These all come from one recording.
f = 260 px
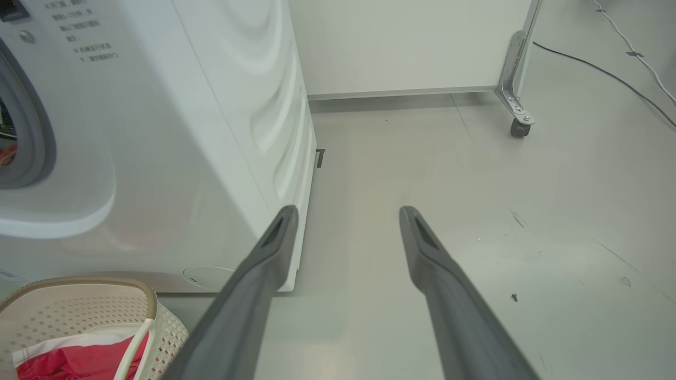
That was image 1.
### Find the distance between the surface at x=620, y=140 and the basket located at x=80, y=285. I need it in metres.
1.332m

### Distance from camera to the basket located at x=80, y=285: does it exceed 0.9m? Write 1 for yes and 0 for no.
0

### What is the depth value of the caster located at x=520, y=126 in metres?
0.723m

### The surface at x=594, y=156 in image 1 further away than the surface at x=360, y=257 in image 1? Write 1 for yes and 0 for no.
1

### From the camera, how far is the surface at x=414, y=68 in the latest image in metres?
0.793m

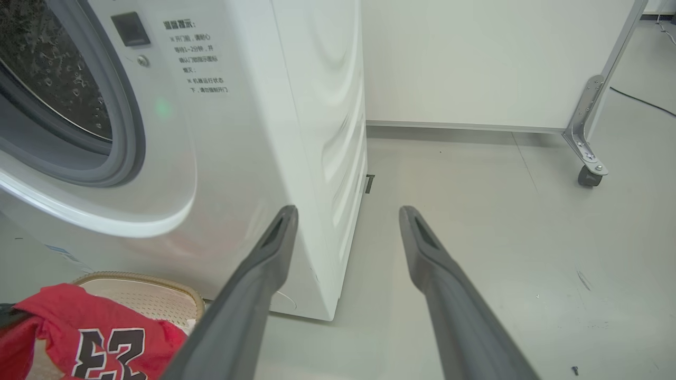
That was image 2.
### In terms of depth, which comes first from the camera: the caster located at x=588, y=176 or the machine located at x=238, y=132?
The machine

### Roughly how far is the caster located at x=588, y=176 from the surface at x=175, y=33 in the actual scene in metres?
0.921m

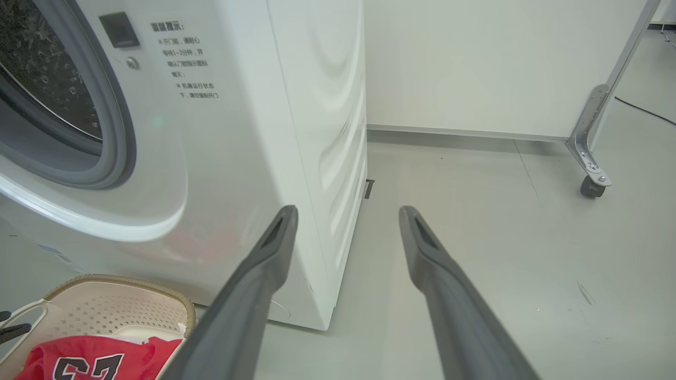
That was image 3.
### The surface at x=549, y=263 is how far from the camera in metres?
0.547m

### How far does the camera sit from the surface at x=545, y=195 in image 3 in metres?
0.692m

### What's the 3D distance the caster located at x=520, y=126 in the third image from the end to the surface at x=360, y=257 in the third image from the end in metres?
0.608m

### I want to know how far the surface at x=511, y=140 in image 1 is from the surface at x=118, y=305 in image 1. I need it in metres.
1.027m

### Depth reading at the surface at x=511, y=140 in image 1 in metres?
0.754m

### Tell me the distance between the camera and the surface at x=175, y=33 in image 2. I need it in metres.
0.166m

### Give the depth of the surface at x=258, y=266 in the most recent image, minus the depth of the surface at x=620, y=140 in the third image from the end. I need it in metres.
-0.628m

